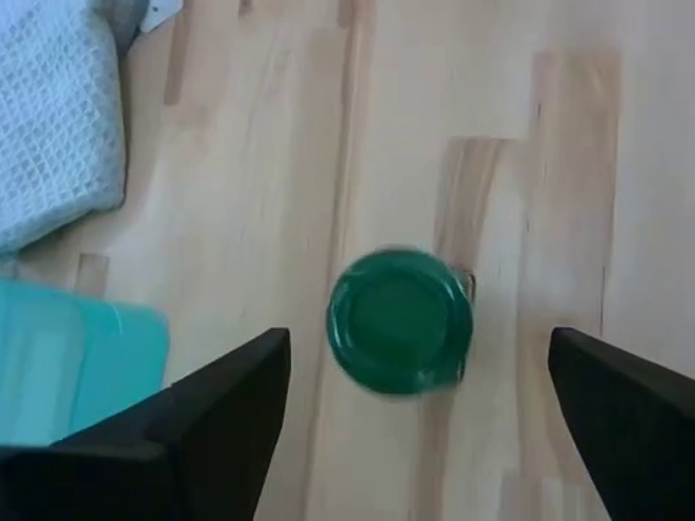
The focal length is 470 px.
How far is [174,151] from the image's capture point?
29.7 centimetres

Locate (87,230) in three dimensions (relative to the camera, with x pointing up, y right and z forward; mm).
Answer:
(19, -164, 307)

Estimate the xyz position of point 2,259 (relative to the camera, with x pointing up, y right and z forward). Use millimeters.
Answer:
(0, -225, 320)

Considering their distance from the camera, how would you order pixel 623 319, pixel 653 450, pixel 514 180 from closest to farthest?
1. pixel 653 450
2. pixel 623 319
3. pixel 514 180

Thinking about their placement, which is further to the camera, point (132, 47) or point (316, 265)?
point (132, 47)

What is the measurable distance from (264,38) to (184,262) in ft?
0.472

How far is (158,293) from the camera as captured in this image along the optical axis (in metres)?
0.289

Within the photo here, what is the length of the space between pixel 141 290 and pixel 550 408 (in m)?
0.241

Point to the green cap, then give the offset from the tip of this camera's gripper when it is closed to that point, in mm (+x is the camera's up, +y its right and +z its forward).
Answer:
(398,322), offset (2, -2, 31)

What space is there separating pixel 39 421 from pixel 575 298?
322 mm

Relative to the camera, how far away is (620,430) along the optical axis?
7.7 centimetres

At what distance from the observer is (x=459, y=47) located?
0.838 ft

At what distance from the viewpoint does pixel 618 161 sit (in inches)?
8.92

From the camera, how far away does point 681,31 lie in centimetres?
22.5

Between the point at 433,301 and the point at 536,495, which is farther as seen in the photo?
the point at 536,495

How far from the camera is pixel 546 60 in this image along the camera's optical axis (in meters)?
0.242

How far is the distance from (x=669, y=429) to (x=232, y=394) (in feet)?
0.217

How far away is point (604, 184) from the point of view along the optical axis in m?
0.227
